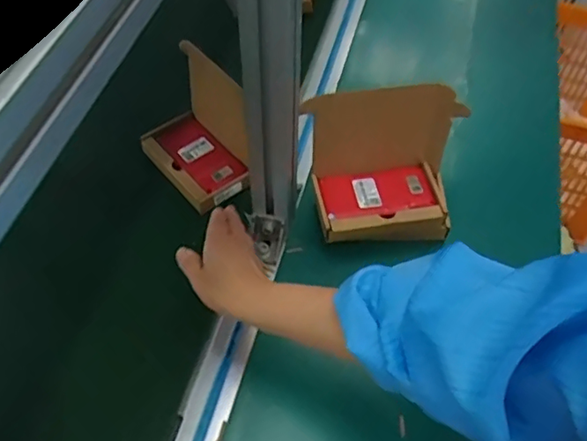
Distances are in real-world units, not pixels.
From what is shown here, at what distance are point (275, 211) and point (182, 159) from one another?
162 mm

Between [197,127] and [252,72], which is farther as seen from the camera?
[197,127]

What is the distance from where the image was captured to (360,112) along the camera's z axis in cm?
66.3

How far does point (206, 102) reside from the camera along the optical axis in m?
0.697

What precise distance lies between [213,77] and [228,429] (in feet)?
1.244

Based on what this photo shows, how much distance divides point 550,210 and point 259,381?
0.523 m

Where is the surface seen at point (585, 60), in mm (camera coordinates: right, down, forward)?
(1000, -547, 1957)

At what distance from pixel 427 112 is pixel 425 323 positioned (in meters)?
0.318

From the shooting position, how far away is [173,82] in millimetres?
787

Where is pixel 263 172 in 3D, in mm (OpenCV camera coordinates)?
(-31, -48, 576)

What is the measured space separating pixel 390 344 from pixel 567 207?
141.8 cm

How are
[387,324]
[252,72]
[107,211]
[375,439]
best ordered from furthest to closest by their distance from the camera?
1. [107,211]
2. [375,439]
3. [252,72]
4. [387,324]

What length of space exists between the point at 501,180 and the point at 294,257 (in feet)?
1.258

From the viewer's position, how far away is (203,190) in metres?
0.669

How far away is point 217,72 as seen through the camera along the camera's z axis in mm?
645

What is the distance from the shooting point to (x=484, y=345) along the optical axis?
1.097 feet

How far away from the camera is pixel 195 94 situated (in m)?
0.710

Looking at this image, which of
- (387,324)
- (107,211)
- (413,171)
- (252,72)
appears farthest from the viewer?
(107,211)

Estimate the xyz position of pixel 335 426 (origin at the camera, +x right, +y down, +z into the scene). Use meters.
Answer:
(0.039, 0.190, 0.529)

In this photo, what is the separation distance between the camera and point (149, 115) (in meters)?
0.788

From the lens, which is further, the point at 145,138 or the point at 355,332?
the point at 145,138

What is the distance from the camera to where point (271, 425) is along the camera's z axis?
1.728 feet

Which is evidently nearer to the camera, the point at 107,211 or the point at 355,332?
the point at 355,332
